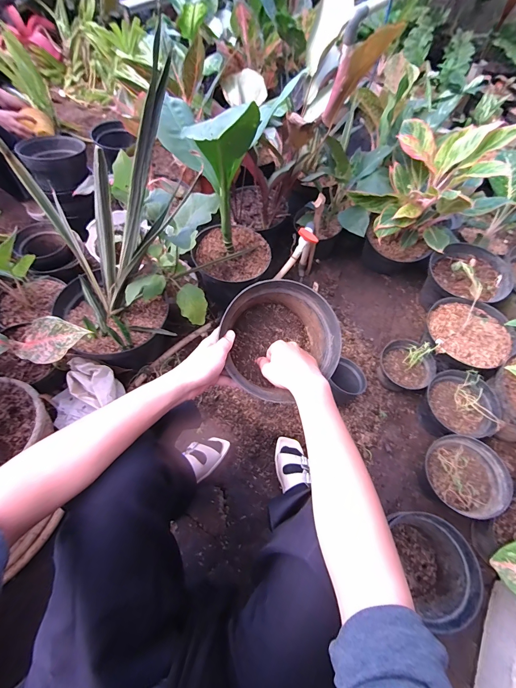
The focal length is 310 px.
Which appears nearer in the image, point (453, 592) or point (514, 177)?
point (453, 592)

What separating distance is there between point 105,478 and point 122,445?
37 millimetres

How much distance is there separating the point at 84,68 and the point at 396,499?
7.765 feet

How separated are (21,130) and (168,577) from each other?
148.9 centimetres

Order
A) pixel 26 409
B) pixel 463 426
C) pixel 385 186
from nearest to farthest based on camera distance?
1. pixel 26 409
2. pixel 463 426
3. pixel 385 186

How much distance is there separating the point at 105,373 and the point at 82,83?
1764 mm

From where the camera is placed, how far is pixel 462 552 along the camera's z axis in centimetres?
57.7

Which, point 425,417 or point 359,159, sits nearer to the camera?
point 425,417

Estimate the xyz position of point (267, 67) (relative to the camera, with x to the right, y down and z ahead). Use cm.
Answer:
(3.8, -115.2, 127.1)

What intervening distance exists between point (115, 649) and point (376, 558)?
0.994 feet

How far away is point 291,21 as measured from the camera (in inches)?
42.70

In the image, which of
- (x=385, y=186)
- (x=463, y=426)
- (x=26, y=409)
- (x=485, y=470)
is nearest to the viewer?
(x=26, y=409)

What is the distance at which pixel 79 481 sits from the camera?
30.0 cm

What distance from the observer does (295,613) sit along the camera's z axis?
344 millimetres

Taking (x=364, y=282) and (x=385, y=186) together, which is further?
(x=364, y=282)

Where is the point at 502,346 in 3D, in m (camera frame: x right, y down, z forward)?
(0.695, 0.007, 0.868)

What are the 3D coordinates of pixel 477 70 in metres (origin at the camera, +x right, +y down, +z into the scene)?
(1.200, -1.495, 1.672)

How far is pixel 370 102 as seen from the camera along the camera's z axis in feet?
3.485

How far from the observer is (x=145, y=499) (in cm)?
34.7

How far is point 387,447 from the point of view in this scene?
857mm

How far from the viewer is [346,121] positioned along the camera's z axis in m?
0.995

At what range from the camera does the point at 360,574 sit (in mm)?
280

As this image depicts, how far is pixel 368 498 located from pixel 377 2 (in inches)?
55.86
